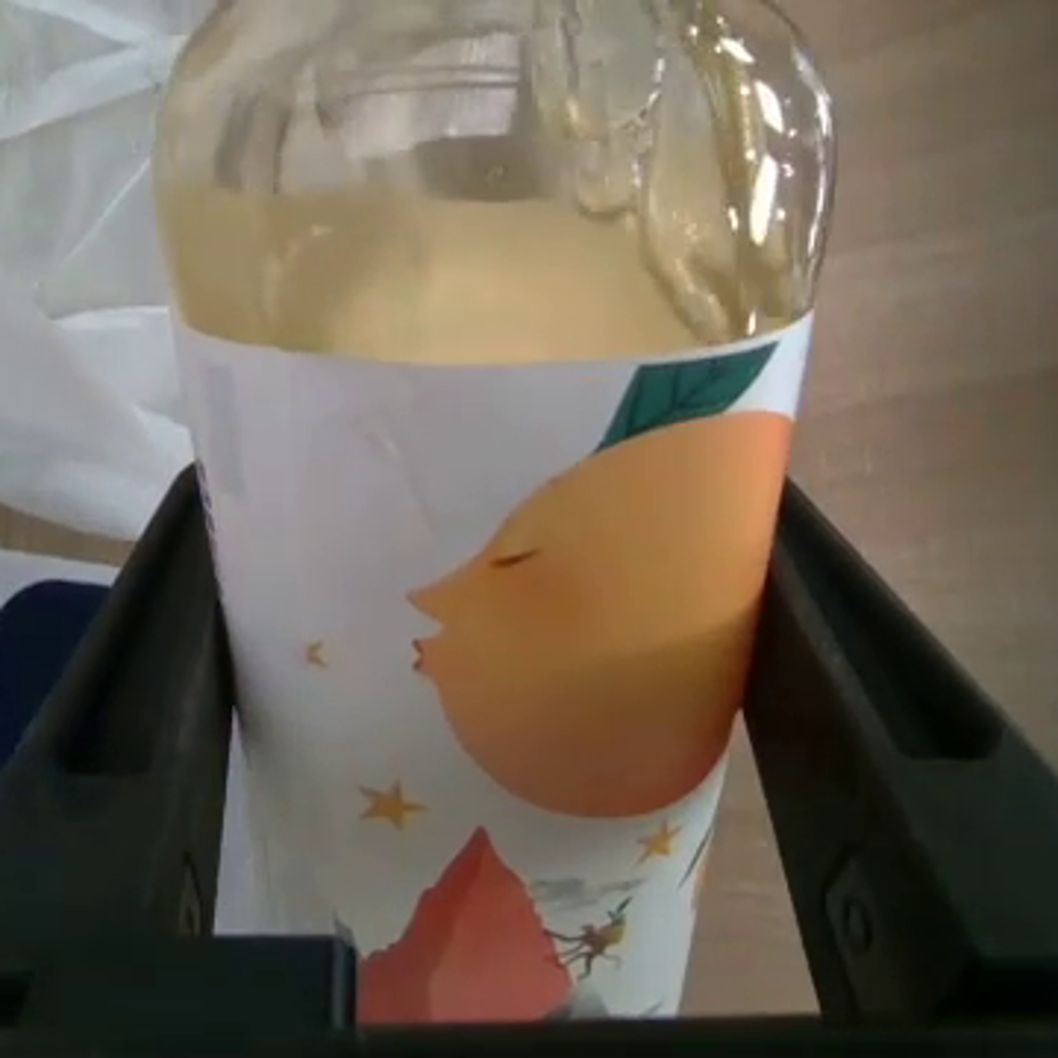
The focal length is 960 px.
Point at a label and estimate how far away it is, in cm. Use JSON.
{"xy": [492, 524], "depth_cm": 7.9}
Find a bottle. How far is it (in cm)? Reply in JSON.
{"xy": [492, 189], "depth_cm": 7.1}
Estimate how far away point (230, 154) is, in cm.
7.7
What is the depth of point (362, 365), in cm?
7.5
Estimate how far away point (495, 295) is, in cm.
7.2
